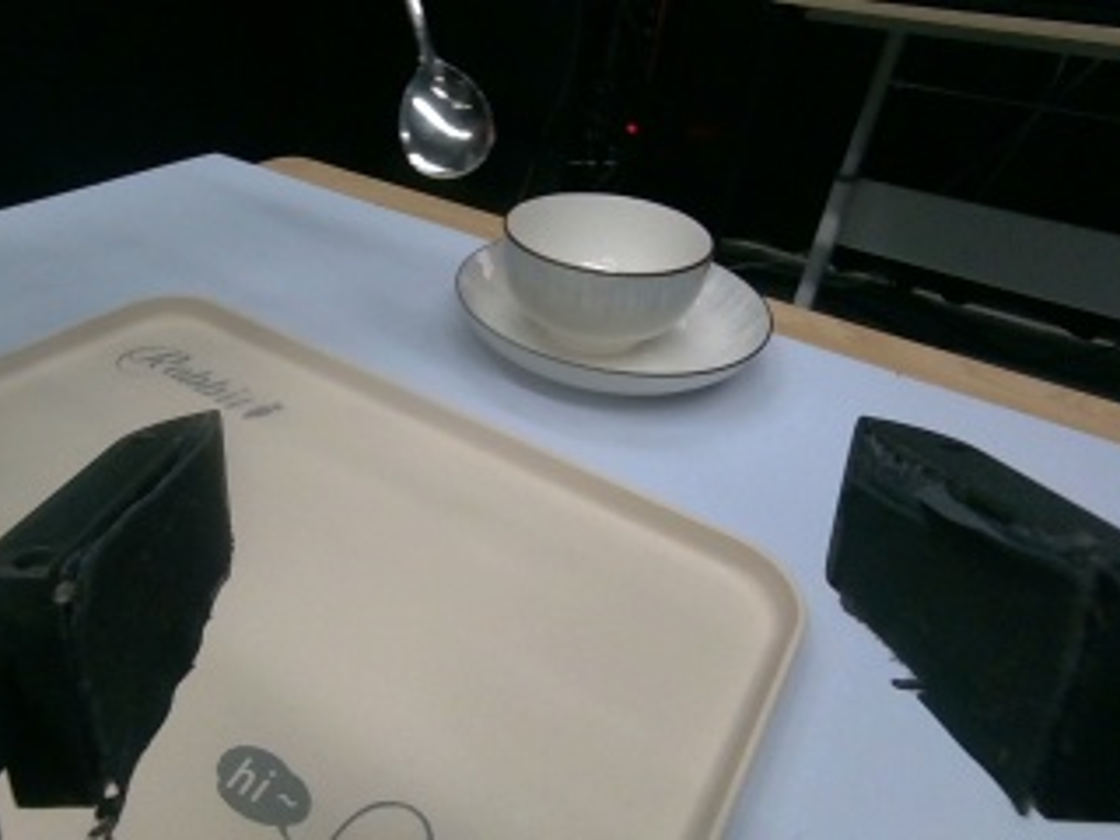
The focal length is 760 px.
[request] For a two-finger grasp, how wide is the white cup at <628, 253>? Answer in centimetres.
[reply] It measures about 10.2 cm.
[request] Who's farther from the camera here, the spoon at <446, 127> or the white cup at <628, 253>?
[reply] The white cup.
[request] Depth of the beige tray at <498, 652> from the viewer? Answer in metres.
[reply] Roughly 0.265 m.
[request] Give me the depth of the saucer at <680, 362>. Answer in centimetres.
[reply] Close to 41.8 cm.
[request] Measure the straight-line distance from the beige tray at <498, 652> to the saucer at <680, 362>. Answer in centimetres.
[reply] approx 21.9 cm
